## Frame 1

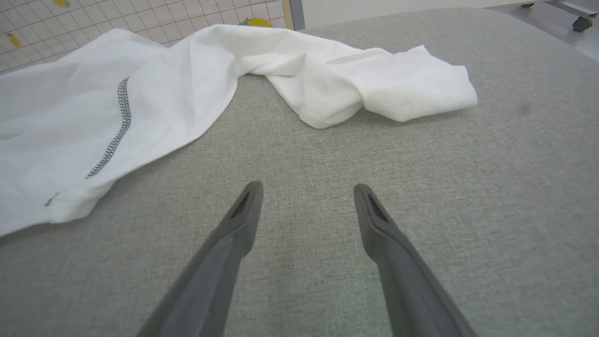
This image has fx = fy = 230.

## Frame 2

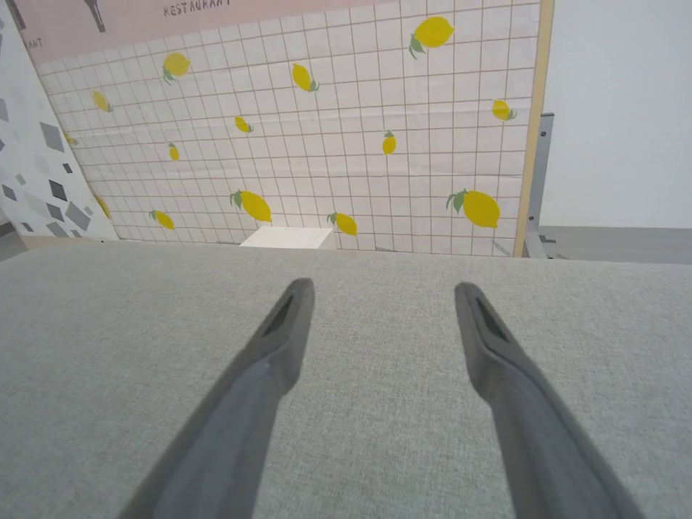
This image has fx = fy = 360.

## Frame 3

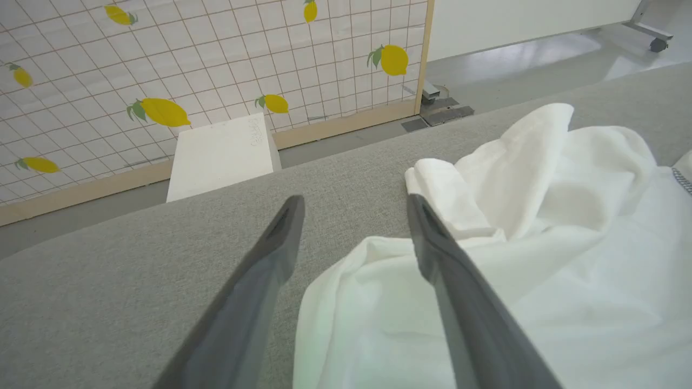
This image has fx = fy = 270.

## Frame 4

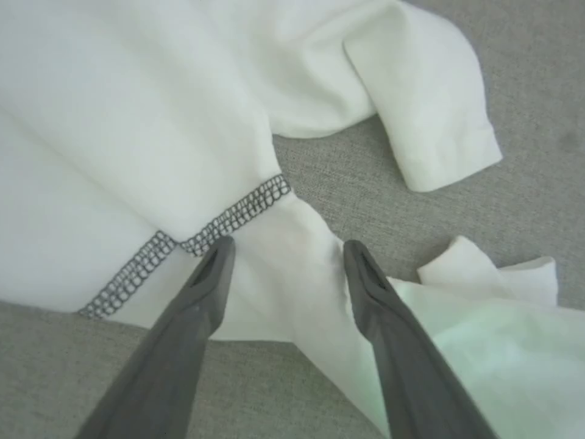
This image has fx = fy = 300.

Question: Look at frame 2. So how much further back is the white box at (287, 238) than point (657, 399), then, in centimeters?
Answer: 77.0 cm

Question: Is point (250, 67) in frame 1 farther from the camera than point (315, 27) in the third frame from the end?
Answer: no

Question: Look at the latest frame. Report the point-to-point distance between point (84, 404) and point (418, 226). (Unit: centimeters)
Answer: 14.1 cm

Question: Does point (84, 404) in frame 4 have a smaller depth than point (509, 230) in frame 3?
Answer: yes

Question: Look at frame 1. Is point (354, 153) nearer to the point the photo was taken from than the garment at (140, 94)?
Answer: yes

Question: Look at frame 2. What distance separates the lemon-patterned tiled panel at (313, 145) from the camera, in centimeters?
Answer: 85.0 cm

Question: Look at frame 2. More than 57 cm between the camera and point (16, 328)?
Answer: no

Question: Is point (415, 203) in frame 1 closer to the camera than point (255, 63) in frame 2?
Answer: yes

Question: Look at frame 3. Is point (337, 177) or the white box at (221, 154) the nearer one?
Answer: point (337, 177)

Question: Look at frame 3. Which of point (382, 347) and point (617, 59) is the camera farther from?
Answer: point (617, 59)

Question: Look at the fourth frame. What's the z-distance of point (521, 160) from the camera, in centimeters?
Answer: 14.2 cm

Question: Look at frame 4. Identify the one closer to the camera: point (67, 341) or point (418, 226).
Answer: point (67, 341)

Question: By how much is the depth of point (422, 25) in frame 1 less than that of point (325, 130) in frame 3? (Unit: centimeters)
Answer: 53.6 cm

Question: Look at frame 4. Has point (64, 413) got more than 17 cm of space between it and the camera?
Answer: no

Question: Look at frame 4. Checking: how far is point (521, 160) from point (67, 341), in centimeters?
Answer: 20.1 cm

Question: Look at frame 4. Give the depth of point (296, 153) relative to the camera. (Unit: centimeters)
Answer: 11.8 cm

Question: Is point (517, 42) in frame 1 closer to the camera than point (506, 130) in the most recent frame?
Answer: no

